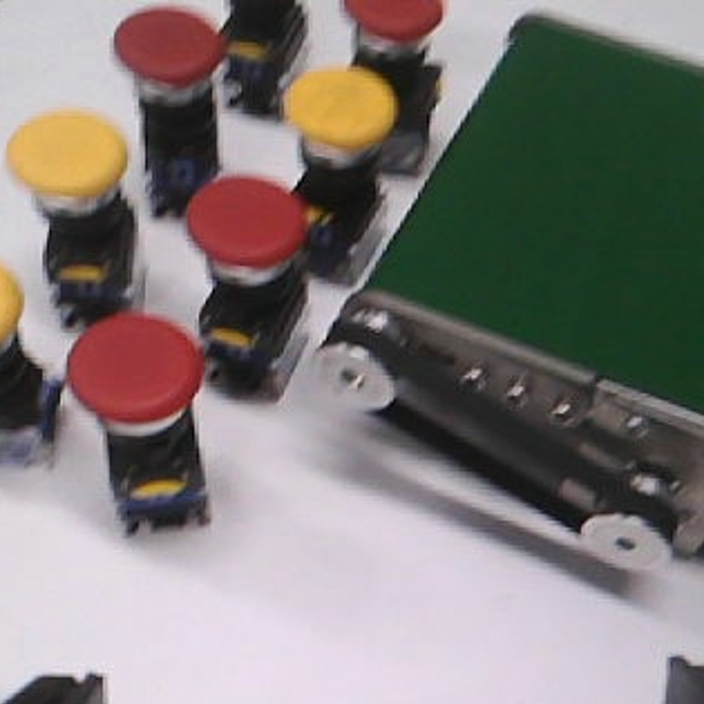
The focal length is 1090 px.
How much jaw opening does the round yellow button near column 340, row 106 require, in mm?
around 38 mm

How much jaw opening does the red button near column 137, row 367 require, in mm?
around 37 mm

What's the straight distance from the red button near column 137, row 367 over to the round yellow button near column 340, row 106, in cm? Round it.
around 13 cm

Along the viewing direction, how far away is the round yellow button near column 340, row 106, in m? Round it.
around 0.37 m

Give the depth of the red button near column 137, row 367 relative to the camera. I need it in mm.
around 309 mm

